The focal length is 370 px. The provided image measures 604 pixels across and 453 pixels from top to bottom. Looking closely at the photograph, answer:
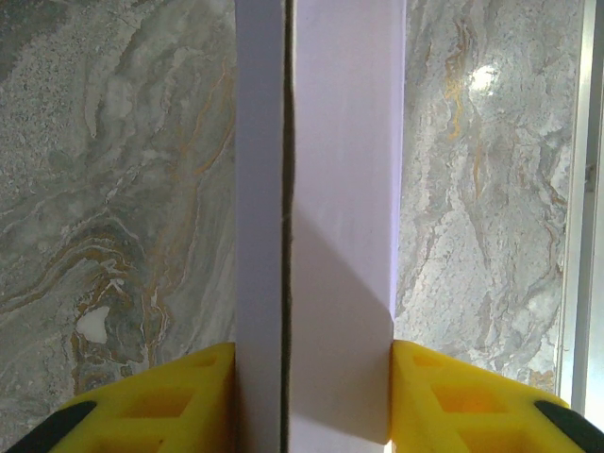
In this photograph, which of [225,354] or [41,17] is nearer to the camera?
[225,354]

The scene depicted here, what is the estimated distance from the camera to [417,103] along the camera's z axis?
232 mm

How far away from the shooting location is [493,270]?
0.237 metres

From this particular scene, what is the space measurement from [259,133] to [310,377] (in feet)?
0.163

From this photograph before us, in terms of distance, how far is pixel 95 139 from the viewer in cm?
21.4

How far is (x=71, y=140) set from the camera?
21.2 cm

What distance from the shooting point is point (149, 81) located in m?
0.216

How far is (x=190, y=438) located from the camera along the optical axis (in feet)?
0.180

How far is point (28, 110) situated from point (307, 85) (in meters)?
0.214

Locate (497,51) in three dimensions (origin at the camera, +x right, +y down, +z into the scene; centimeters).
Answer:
(12.4, -11.4, 23.7)

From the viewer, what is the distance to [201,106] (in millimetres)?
219

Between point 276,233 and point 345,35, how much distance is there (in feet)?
0.144

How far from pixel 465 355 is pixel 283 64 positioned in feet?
0.742

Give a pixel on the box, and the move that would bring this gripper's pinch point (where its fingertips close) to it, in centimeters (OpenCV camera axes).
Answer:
(330, 188), offset (0.4, -4.3, -1.8)

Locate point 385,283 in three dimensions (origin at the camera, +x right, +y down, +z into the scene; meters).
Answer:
(0.017, 0.013, 0.082)

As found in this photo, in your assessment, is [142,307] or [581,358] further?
[581,358]

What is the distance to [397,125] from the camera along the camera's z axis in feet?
0.272
